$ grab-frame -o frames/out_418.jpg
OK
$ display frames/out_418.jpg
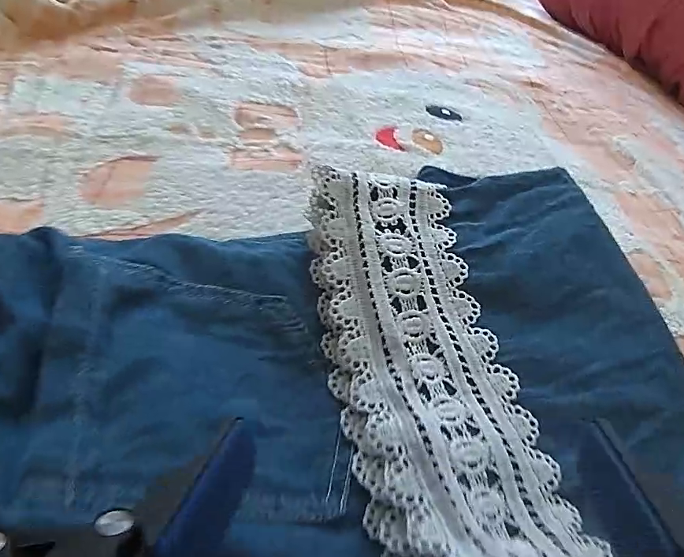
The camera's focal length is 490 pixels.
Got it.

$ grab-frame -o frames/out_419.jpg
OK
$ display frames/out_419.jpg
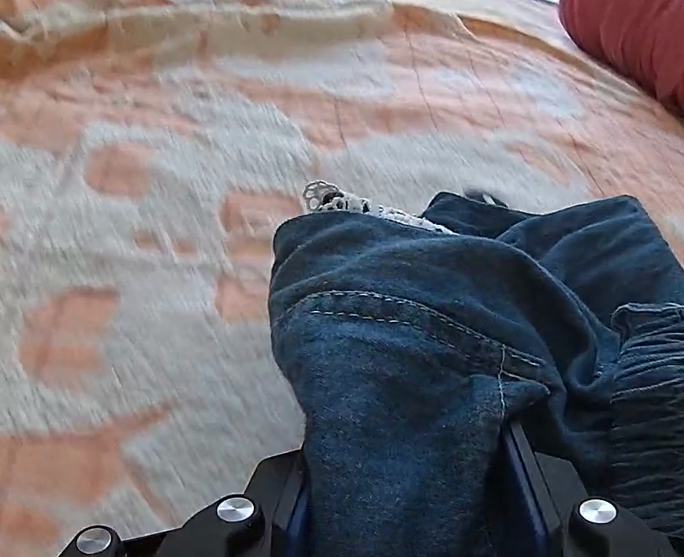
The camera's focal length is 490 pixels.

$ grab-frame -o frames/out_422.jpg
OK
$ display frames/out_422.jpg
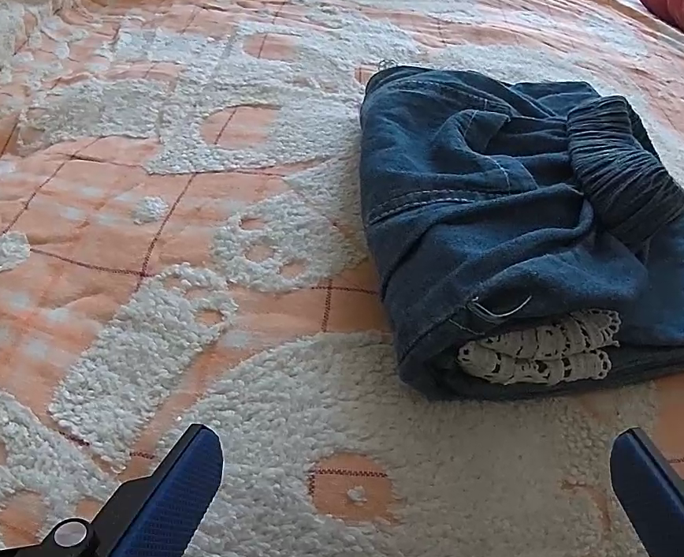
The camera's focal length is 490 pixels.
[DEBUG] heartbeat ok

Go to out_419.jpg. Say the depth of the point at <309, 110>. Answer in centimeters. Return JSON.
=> {"answer_cm": 36.8}
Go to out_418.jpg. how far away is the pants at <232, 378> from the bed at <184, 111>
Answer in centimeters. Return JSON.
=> {"answer_cm": 24.3}
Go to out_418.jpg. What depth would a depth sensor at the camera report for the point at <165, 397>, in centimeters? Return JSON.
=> {"answer_cm": 14.6}
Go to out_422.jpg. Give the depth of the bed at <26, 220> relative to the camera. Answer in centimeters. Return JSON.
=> {"answer_cm": 20.0}
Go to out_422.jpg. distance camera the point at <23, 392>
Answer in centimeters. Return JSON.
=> {"answer_cm": 14.4}
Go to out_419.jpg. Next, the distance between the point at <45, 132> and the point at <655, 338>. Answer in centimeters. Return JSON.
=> {"answer_cm": 37.2}
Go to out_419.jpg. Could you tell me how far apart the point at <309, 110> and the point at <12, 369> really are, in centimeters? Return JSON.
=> {"answer_cm": 28.4}
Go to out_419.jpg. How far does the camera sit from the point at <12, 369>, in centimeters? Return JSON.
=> {"answer_cm": 17.3}
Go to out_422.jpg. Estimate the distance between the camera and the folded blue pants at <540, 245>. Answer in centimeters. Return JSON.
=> {"answer_cm": 14.2}
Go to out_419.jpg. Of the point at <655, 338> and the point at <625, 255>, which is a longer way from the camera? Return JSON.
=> {"answer": "point at <625, 255>"}
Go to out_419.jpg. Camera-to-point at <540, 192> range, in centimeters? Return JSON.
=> {"answer_cm": 35.2}
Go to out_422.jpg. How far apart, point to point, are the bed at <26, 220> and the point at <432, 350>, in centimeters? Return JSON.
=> {"answer_cm": 19.9}
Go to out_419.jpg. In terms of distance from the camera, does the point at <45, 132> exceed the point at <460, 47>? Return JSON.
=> {"answer": false}
